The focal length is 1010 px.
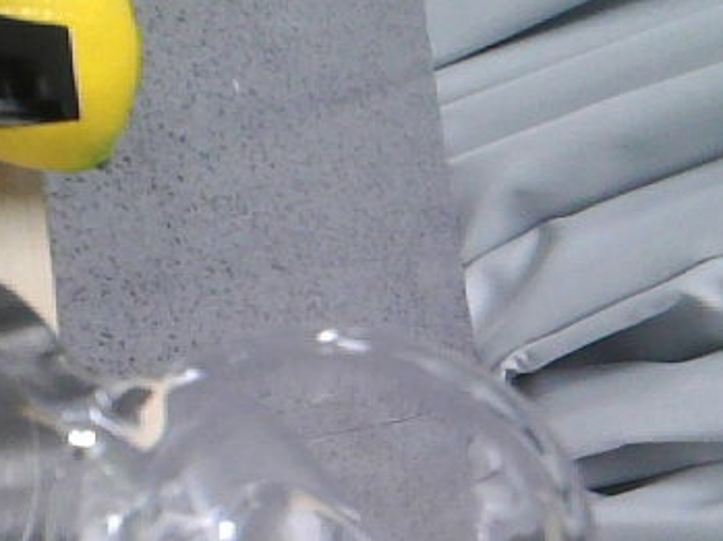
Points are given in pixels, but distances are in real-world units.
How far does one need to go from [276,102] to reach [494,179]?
0.546 feet

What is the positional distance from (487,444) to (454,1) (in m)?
0.526

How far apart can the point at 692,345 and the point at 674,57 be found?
0.479 feet

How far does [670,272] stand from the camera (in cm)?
51.1

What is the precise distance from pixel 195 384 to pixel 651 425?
43.6cm

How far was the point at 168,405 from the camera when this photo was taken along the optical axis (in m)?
0.117

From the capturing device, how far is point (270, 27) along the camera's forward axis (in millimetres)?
471

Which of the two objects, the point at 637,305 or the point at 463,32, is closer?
the point at 637,305

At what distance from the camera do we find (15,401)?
0.126m

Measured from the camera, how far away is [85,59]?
0.836 ft

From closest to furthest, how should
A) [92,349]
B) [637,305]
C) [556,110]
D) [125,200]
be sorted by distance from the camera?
1. [92,349]
2. [125,200]
3. [637,305]
4. [556,110]

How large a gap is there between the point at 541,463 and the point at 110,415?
4.9 cm

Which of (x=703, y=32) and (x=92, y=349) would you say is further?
(x=703, y=32)

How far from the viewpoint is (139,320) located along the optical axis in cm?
36.1

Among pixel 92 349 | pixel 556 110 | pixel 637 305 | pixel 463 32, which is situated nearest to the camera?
pixel 92 349

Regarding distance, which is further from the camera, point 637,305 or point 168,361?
point 637,305

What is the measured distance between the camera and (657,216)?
0.531 m

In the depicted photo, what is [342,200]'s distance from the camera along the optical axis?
495mm

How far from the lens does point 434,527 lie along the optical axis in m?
0.127

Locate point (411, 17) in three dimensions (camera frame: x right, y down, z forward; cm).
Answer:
(2.8, -14.5, 59.7)

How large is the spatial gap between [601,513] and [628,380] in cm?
7.2

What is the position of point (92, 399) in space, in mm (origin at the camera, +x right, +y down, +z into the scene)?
(-33, 16, 124)

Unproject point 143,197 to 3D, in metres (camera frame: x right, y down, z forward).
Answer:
(-0.081, -0.027, 0.377)
